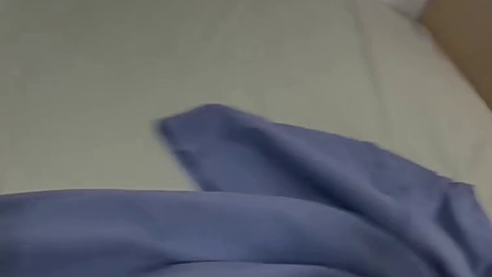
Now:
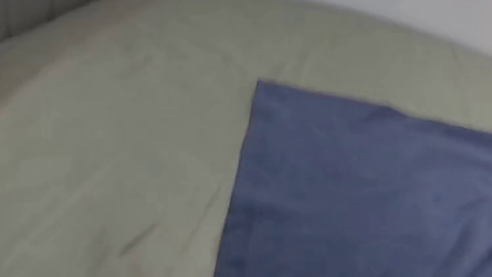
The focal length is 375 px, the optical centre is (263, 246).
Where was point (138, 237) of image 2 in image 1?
out of view
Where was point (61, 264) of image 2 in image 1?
out of view
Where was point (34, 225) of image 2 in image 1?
out of view
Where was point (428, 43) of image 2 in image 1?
out of view
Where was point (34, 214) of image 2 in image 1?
out of view
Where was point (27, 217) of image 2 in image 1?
out of view
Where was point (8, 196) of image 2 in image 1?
out of view
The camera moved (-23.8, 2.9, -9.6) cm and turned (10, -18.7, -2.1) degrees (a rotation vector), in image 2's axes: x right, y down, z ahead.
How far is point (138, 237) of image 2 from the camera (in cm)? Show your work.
Match in image 1: out of view, so can't triangulate
Depth by eye ≈ 26.6 cm
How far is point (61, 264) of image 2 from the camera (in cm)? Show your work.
Match in image 1: out of view, so can't triangulate
Depth by eye ≈ 24.1 cm
